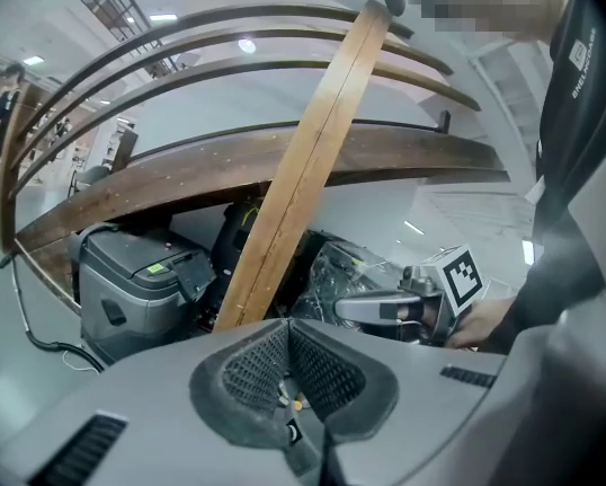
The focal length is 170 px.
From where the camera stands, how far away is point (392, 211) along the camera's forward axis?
2411 mm

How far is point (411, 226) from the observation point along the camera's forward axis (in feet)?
10.294

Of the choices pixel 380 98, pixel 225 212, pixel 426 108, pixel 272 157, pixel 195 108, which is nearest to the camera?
pixel 272 157

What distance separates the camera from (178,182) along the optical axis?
551 millimetres

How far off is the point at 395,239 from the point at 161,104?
386.1 cm

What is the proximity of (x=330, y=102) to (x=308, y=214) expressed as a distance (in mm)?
395

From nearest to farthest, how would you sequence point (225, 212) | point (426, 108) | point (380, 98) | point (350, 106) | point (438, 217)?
point (350, 106) → point (225, 212) → point (380, 98) → point (426, 108) → point (438, 217)

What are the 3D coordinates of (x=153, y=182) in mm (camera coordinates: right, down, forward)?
(-612, -250, 525)

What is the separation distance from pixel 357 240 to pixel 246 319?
6.659ft

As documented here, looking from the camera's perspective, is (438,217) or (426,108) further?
(438,217)

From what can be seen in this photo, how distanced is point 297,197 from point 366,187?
2034mm

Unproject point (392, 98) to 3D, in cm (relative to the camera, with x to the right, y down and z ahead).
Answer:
(142.4, -218.8, 197.9)

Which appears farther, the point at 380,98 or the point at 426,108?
the point at 426,108

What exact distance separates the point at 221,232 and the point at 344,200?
1.605m

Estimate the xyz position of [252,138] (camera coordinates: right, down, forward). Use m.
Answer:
(-0.190, -0.409, 0.576)

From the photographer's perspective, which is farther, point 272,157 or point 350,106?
point 272,157

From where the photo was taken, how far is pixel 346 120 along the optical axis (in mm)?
490

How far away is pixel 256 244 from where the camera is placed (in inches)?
20.21

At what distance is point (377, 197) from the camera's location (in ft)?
7.550

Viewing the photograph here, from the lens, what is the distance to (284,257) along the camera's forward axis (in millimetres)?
542

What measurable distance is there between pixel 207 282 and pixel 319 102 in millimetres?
902

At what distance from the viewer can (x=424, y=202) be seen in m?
2.998

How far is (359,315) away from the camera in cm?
19.7
